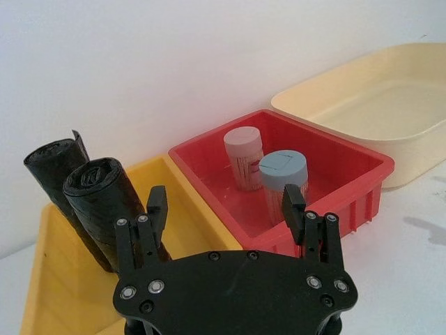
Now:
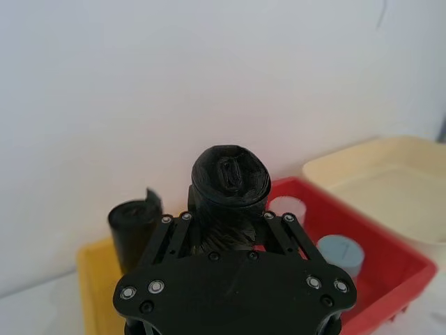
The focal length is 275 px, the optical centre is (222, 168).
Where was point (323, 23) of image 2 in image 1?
out of view
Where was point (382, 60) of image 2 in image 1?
out of view
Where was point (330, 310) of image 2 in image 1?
on the gripper
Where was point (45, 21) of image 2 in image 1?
out of view
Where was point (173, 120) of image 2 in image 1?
[101, 88]
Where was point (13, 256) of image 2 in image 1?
out of view
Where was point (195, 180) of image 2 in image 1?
moved
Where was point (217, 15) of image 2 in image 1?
out of view
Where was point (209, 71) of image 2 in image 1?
[124, 33]
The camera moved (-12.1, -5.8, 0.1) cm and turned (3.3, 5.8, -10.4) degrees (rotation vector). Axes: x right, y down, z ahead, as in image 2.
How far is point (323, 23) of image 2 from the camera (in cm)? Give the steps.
In image 1: out of view, so can't triangulate
Estimated depth ≈ 42.8 cm
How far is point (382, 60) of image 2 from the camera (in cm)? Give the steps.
In image 1: out of view, so can't triangulate
Estimated depth ≈ 52.3 cm
